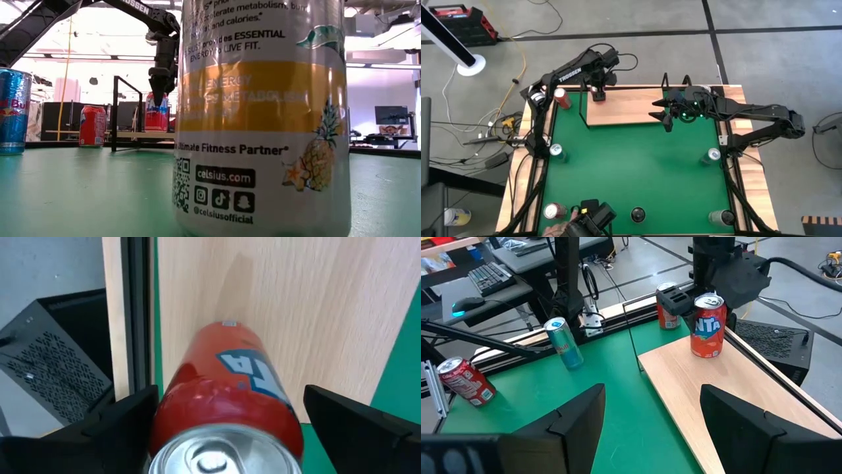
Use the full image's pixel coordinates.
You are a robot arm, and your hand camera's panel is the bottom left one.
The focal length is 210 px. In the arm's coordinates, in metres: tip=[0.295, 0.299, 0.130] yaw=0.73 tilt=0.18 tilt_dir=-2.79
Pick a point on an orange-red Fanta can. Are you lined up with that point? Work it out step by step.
Orange-red Fanta can: at (223, 400)
Where the gripper would land: (232, 395)
Error right in the picture ~ 0.000 m
Error up in the picture ~ 0.016 m, ignoring height (the point only appears below the landing spot because of the viewpoint)
Picture right, in the arm's axes = (cos(yaw), sin(yaw)) = (cos(0.73), sin(0.73)) = (0.745, 0.667)
Picture up, in the arm's axes = (-sin(yaw), cos(yaw)) = (-0.667, 0.745)
Move = error right * picture right + error up * picture up = 0.000 * (0.745, 0.667) + 0.016 * (-0.667, 0.745) = (-0.011, 0.012) m
New position = tip + move = (0.295, 0.299) + (-0.011, 0.012) = (0.284, 0.311) m
Length of the move = sqrt((-0.011)**2 + 0.012**2) = 0.016 m
Lined up (within 0.02 m)? 0.016 < 0.02, so yes
